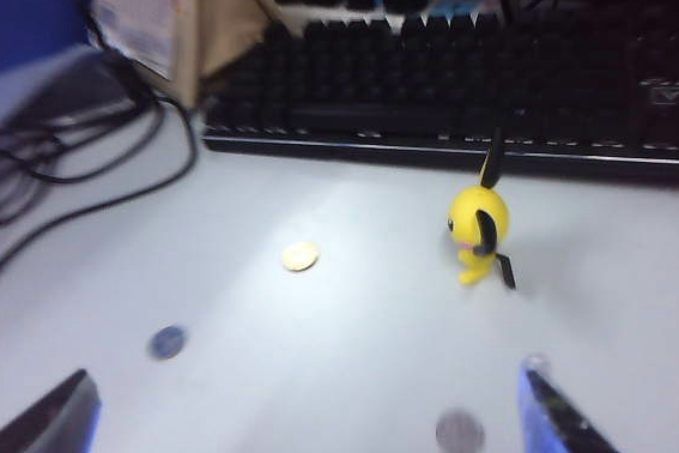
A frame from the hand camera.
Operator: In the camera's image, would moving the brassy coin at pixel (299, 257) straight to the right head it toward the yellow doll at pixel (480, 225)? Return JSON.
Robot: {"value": "yes"}
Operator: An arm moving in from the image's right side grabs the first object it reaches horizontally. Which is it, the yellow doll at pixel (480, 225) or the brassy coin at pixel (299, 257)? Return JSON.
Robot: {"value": "the yellow doll"}
